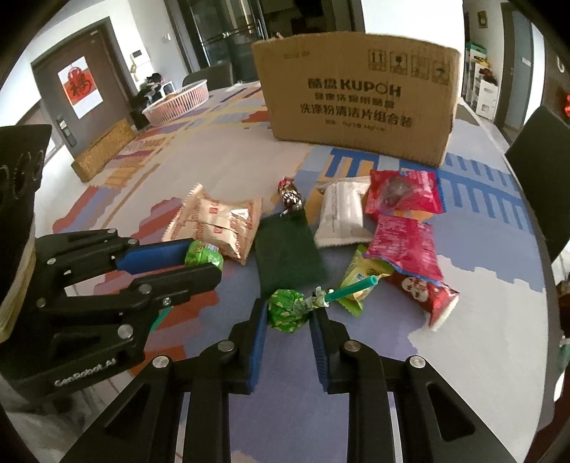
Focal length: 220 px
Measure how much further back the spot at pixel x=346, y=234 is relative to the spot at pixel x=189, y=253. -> approx. 0.034 m
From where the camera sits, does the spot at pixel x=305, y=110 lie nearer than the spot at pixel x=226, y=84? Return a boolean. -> true
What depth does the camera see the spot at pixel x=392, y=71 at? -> approx. 0.142 m
